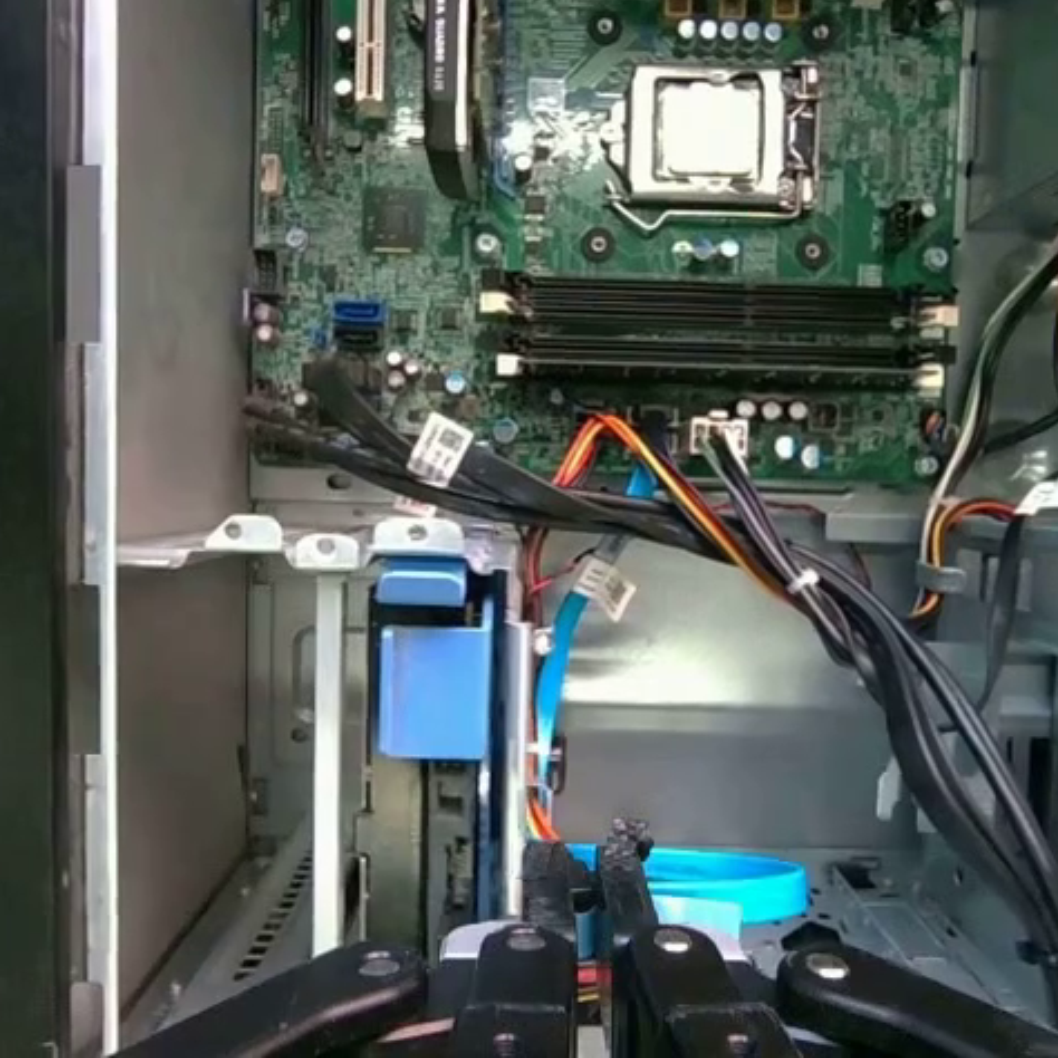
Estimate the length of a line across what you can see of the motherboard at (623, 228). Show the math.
Actual size: about 24.4 cm
Edges: (255, 219), (953, 237)
Size in the image = sqrt((953 - 255)^2 + (237 - 219)^2) = 698 px
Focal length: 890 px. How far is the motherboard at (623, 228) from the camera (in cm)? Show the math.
Depth = focal length * actual size / size in the image = 890 * 24.4 / 698 = 31.1 cm
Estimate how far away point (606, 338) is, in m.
0.301
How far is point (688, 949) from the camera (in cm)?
11.0
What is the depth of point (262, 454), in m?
0.305
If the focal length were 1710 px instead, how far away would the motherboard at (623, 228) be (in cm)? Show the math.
Depth = focal length * actual size / size in the image = 1710 * 24.4 / 698 = 59.8 cm
